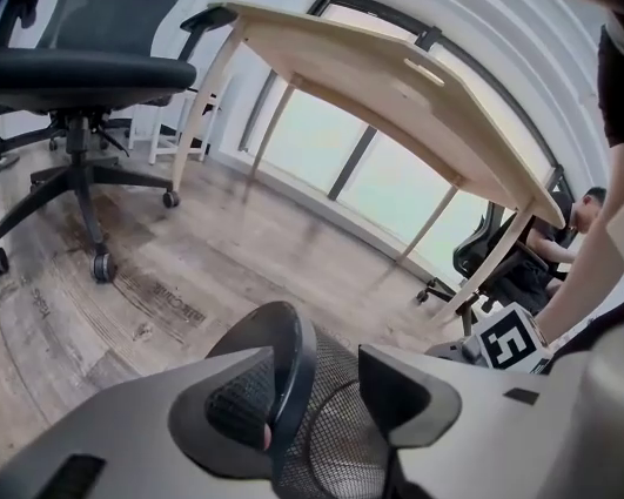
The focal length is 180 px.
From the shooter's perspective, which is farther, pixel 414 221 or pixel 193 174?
pixel 414 221

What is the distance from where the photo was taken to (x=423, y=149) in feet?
2.814

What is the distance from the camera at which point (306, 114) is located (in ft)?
4.131

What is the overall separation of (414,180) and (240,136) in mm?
1498

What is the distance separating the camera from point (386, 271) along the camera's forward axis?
101.9 centimetres

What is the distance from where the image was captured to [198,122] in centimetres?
50.0

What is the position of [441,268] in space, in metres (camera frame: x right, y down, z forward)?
(1.268, 0.171, 1.498)

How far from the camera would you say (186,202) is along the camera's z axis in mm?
660

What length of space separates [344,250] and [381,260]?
1.082ft

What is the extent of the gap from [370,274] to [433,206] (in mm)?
978

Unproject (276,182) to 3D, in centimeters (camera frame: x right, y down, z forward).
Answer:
(-25.1, -48.0, 122.2)

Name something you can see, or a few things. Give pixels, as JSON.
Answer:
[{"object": "office chair", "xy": [80, 79]}]

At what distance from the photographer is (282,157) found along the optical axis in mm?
1453

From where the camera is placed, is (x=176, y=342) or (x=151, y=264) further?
(x=151, y=264)

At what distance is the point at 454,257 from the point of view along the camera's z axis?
0.945m

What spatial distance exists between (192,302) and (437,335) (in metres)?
1.046

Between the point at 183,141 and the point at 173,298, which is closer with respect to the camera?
the point at 173,298

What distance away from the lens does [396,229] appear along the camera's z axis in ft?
4.874
